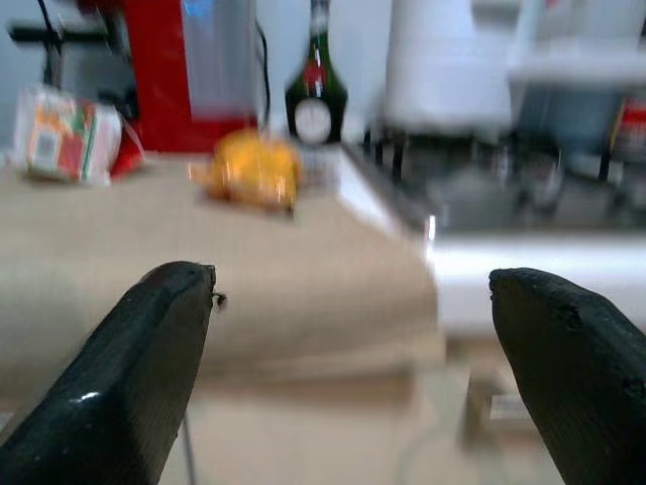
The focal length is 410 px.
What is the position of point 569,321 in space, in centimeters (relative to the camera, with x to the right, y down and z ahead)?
(4.4, 1.5, 7.2)

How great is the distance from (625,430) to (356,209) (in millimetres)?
280

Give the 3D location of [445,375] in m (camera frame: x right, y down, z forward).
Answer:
(0.083, 0.090, 0.268)

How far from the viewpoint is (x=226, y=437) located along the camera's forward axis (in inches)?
10.79

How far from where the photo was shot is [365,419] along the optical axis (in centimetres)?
27.8

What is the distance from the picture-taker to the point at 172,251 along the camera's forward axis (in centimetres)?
23.8

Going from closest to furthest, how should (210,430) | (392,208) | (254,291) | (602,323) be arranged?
1. (602,323)
2. (254,291)
3. (210,430)
4. (392,208)

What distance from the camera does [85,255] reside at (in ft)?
0.755

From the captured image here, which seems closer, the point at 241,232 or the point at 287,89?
the point at 241,232

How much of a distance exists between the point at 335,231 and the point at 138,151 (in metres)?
0.247

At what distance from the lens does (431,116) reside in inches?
20.50

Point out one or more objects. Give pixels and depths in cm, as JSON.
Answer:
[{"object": "packet", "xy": [247, 167], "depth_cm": 30.9}]

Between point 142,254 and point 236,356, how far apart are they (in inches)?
3.15

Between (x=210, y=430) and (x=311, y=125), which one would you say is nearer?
(x=210, y=430)

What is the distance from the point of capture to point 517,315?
90 mm

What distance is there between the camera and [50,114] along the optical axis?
353mm

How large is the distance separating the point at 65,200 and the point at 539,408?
1.179 feet

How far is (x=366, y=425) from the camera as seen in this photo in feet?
0.918
